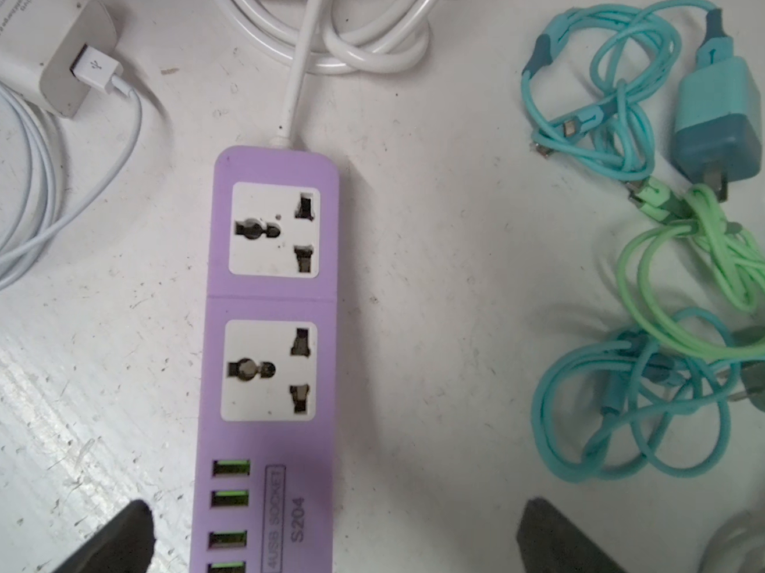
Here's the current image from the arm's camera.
How far to the side of the end effector does the purple power strip near 273,375 lie? Reply in plain English.
With respect to the gripper tips, the lateral displacement of the purple power strip near 273,375 is 0.023 m left.
Report the distance the purple power strip near 273,375 lies ahead of the fingertips along the gripper's heading. Reply in plain English.
The remaining forward travel before the fingers are even with the purple power strip near 273,375 is 0.054 m.
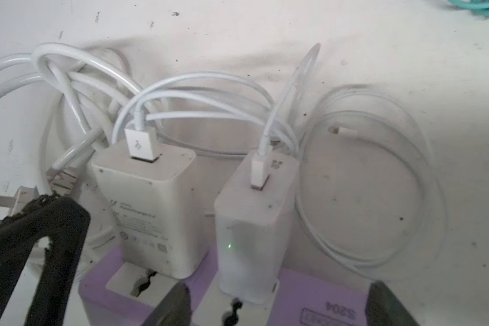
How far to the side of the end effector does the cream-white charger near 145,207 lie? Reply in plain English.
With respect to the gripper tips, the lateral displacement of the cream-white charger near 145,207 is 0.059 m left.
Report the distance the cream-white charger near 145,207 lies ahead of the fingertips along the gripper's heading. Reply in plain English.
The remaining forward travel before the fingers are even with the cream-white charger near 145,207 is 0.042 m.
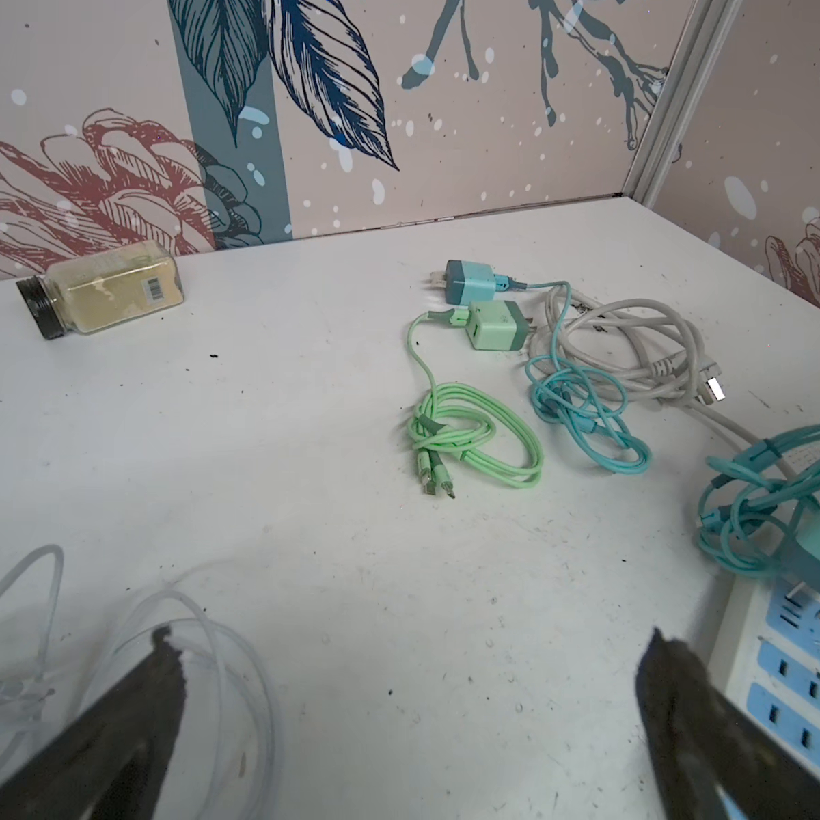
How far to the side of the end effector does the white power strip near 782,682 lie? Reply in plain English.
With respect to the gripper tips, the lateral displacement of the white power strip near 782,682 is 0.176 m right.
Report the distance the teal charger near 469,279 lies ahead of the fingertips along the gripper's heading. Reply in plain English.
The remaining forward travel before the fingers are even with the teal charger near 469,279 is 0.378 m.
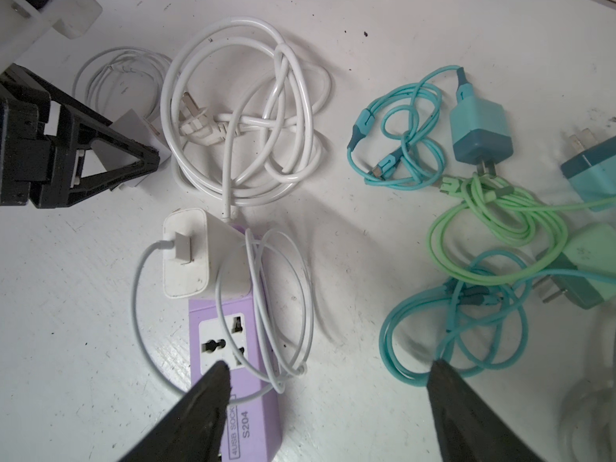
How far to the side of the end effector does the purple power strip near 241,423 lie? Reply in plain English.
With respect to the gripper tips, the lateral displacement of the purple power strip near 241,423 is 0.057 m left.
Report the distance the purple power strip near 241,423 lies ahead of the fingertips along the gripper's heading. Reply in plain English.
The remaining forward travel before the fingers are even with the purple power strip near 241,423 is 0.037 m.
